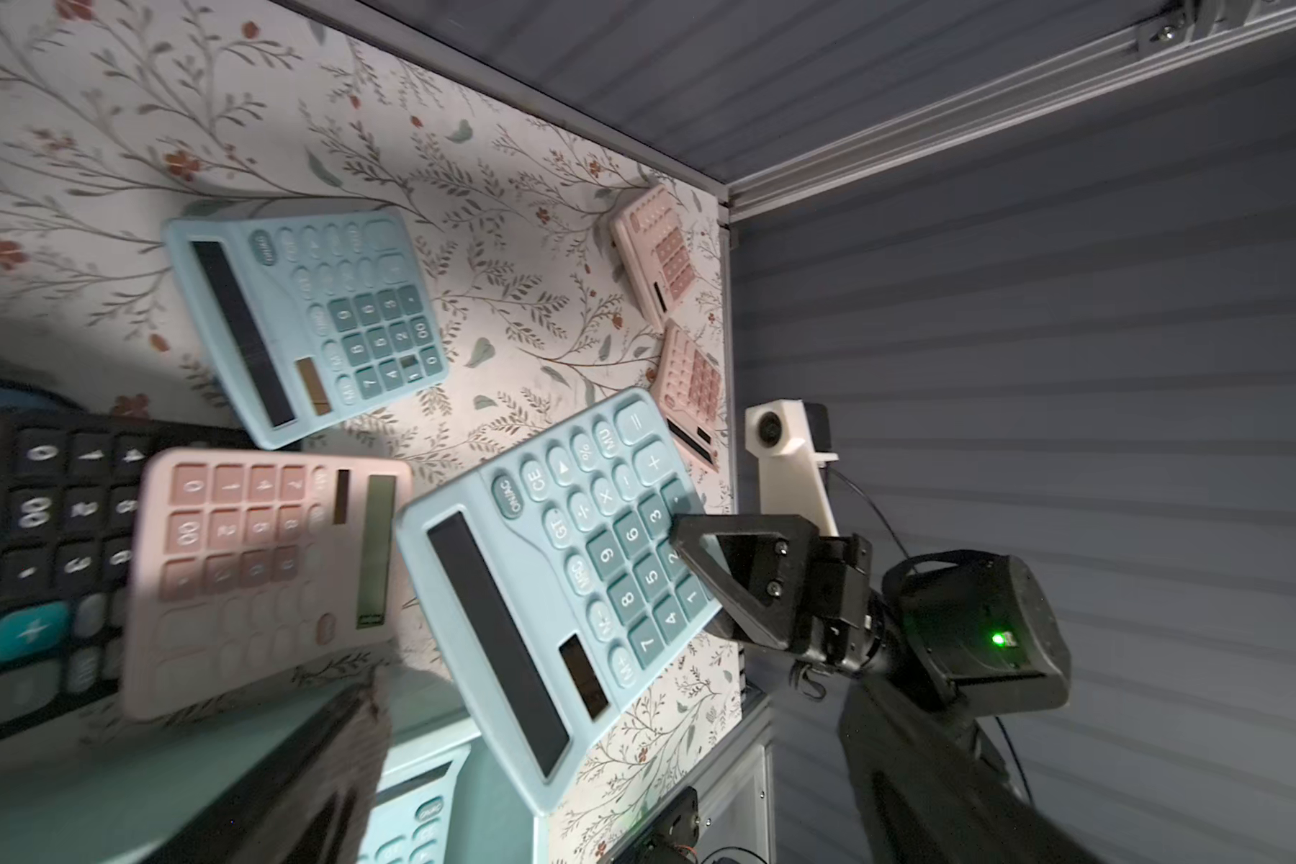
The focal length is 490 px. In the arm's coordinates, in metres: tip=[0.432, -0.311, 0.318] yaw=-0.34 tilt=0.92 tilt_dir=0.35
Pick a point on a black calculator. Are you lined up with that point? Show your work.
Black calculator: pixel (55, 535)
Where the gripper would land if it went straight down: (422, 615)
Offset right in the picture ~ -0.085 m
Offset up in the picture ~ 0.019 m
Picture right, in the arm's axes = (cos(yaw), sin(yaw)) = (cos(-0.34), sin(-0.34)) = (0.943, -0.333)
Picture up, in the arm's axes = (-sin(yaw), cos(yaw)) = (0.333, 0.943)
Move = offset right * picture right + offset up * picture up = -0.085 * (0.943, -0.333) + 0.019 * (0.333, 0.943) = (-0.074, 0.046) m
New position = tip + move = (0.432, -0.311) + (-0.074, 0.046) = (0.358, -0.265) m
Distance to move = sqrt((-0.074)**2 + 0.046**2) = 0.087 m
Lined up (within 0.02 m)? 0.087 >= 0.02, so no
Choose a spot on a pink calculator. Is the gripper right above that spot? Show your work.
Pink calculator: pixel (270, 574)
Where the gripper would land if it went straight down: (422, 615)
Offset right in the picture ~ -0.006 m
Offset up in the picture ~ -0.014 m (as if seen from straight overhead; perspective puts the point's pixel above the landing spot)
Picture right, in the arm's axes = (cos(yaw), sin(yaw)) = (cos(-0.34), sin(-0.34)) = (0.943, -0.333)
Picture up, in the arm's axes = (-sin(yaw), cos(yaw)) = (0.333, 0.943)
Move = offset right * picture right + offset up * picture up = -0.006 * (0.943, -0.333) + (-0.014) * (0.333, 0.943) = (-0.010, -0.011) m
New position = tip + move = (0.432, -0.311) + (-0.010, -0.011) = (0.422, -0.322) m
Distance to move = sqrt((-0.010)**2 + (-0.011)**2) = 0.015 m
Lined up (within 0.02 m)? 0.015 < 0.02, so yes
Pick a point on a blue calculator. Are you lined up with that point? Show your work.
Blue calculator: pixel (309, 304)
Where the gripper would land if it went straight down: (422, 615)
Offset right in the picture ~ 0.012 m (as if seen from straight overhead; perspective puts the point's pixel left of the landing spot)
Offset up in the picture ~ 0.138 m
Picture right, in the arm's axes = (cos(yaw), sin(yaw)) = (cos(-0.34), sin(-0.34)) = (0.943, -0.333)
Picture up, in the arm's axes = (-sin(yaw), cos(yaw)) = (0.333, 0.943)
Move = offset right * picture right + offset up * picture up = 0.012 * (0.943, -0.333) + 0.138 * (0.333, 0.943) = (0.057, 0.126) m
New position = tip + move = (0.432, -0.311) + (0.057, 0.126) = (0.489, -0.185) m
Distance to move = sqrt(0.057**2 + 0.126**2) = 0.138 m
Lined up (within 0.02 m)? 0.138 >= 0.02, so no
